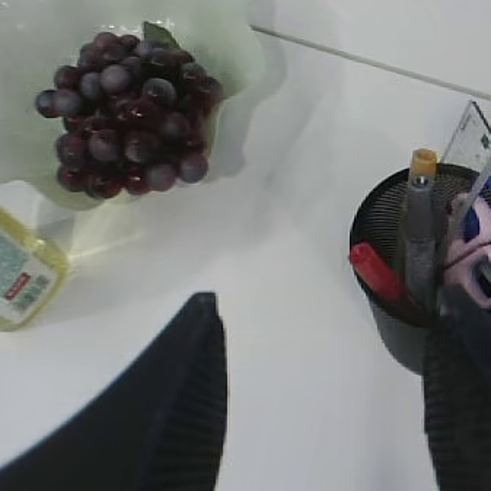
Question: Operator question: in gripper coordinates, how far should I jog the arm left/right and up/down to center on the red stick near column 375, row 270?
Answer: right: 1.0 in, down: 3.8 in

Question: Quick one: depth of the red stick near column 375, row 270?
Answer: 12.0 in

